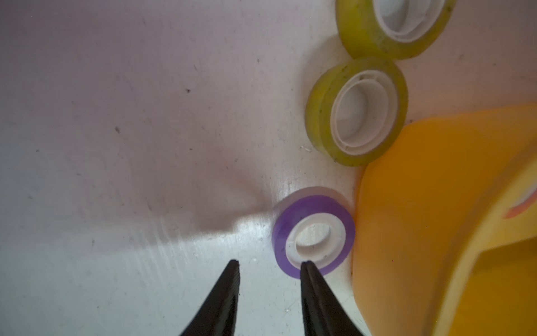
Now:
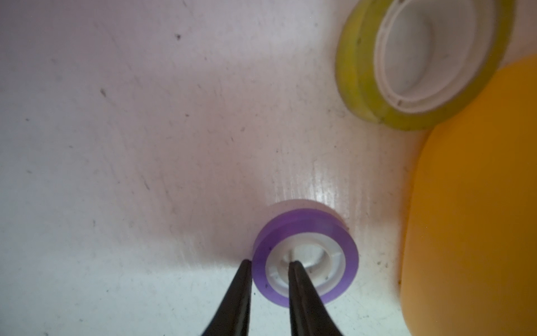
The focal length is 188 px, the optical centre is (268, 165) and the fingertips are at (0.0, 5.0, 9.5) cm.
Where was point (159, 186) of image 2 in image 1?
[161, 206]
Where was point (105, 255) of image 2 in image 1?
[100, 272]
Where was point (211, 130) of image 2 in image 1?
[210, 161]
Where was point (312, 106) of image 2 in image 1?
[288, 144]
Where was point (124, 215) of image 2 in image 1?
[125, 233]
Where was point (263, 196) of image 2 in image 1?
[249, 211]
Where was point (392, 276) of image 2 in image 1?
[346, 269]
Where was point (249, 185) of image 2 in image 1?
[238, 203]
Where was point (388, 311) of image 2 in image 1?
[345, 297]
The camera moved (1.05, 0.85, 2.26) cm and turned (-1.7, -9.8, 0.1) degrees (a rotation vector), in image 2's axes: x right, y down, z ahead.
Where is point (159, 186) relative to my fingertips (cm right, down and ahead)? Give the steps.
Same point in image 1: (161, 206)
Lens distortion: small
Without the rotation = (161, 206) rotated by (1.7, 9.8, -0.1) degrees = (201, 197)
Disparity in x = 201 - 159 = 42 px
Pixels from centre = 201 - 268 = -67 px
Depth = (focal length * move right - pixels from centre * move ahead) / disparity = (188 * 1.05 - (-67) * 2.26) / 42 = (197.4 - (-151.42)) / 42 = 348.82 / 42 = 8.3 cm
Right of the camera = (x - centre x) * depth / focal length = (159 - 268) * 8.3 / 188 = -4.8 cm
Down from the camera = (y - centre y) * depth / focal length = (186 - 165) * 8.3 / 188 = 0.9 cm
Offset = (right, down, depth) - fingertips = (-4.8, 0.9, 8.3) - (0.0, 5.0, 9.5) = (-4.8, -4.1, -1.2) cm
Between the fingers? no
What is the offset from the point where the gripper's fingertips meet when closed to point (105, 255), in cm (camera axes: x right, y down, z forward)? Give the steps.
Same point in image 1: (100, 272)
Lens distortion: small
Without the rotation = (100, 272) rotated by (1.7, 9.8, -0.1) degrees = (153, 253)
Disparity in x = 153 - 105 = 48 px
Pixels from centre = 153 - 268 = -115 px
Depth = (focal length * move right - pixels from centre * move ahead) / disparity = (188 * 1.05 - (-115) * 2.26) / 48 = (197.4 - (-259.9)) / 48 = 457.3 / 48 = 9.5 cm
Right of the camera: about -8.3 cm
Down from the camera: about 4.3 cm
Offset = (right, down, depth) - fingertips = (-8.3, 4.3, 9.5) - (0.0, 5.0, 9.5) = (-8.3, -0.7, 0.0) cm
Between the fingers? no
